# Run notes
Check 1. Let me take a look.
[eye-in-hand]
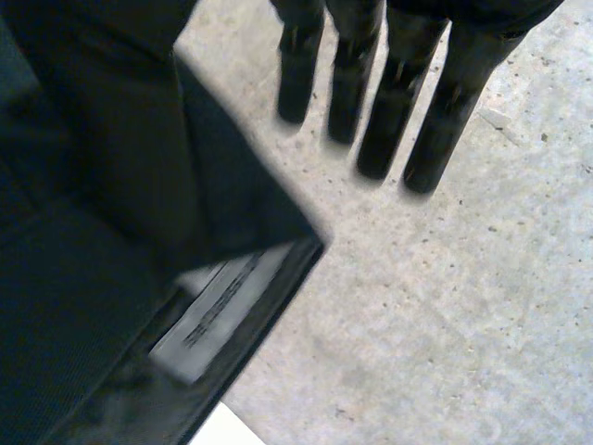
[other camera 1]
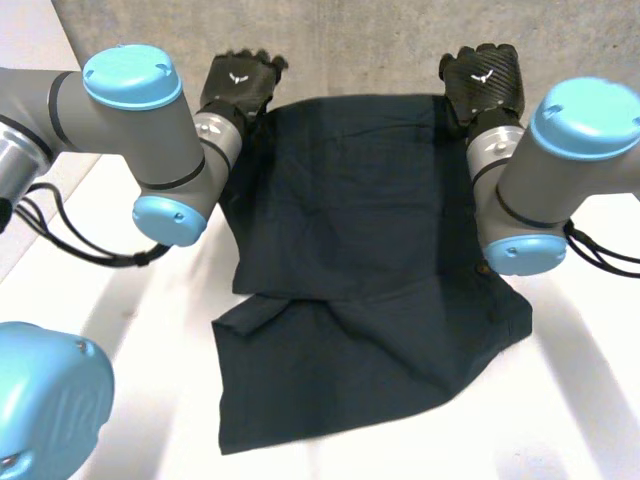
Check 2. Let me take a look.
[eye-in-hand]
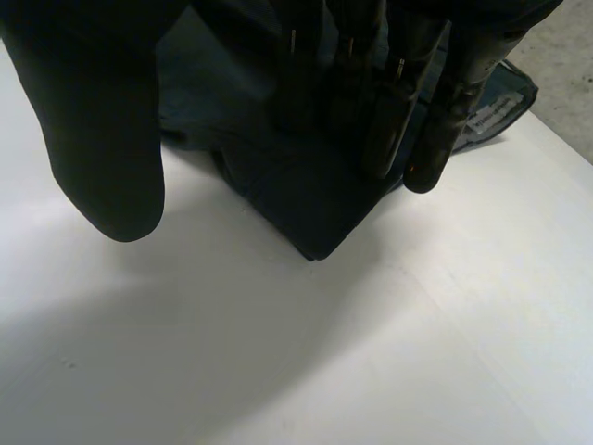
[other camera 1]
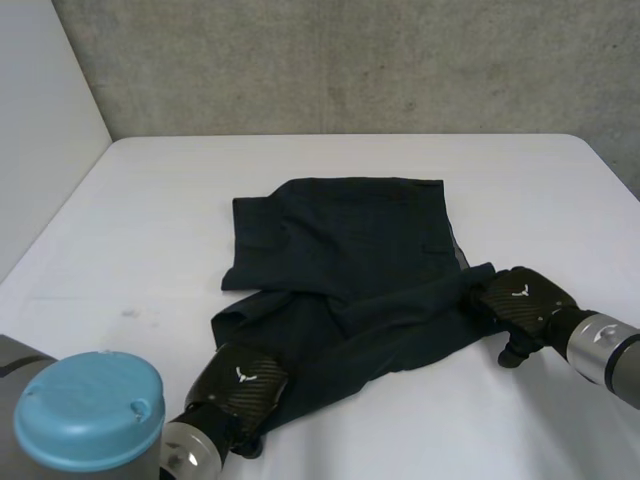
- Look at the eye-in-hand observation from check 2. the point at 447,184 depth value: 0.387 meters
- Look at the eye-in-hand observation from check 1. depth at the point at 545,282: 0.507 meters
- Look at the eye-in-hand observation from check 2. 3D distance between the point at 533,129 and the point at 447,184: 0.260 meters
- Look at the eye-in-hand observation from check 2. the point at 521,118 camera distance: 0.540 meters
